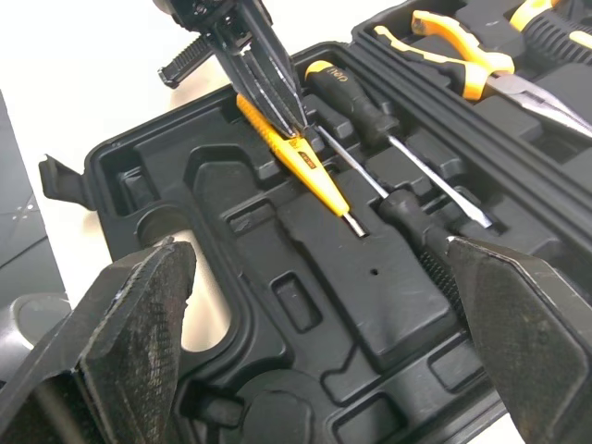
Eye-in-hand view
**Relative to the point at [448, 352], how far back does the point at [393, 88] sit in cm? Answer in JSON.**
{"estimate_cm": 6.8}

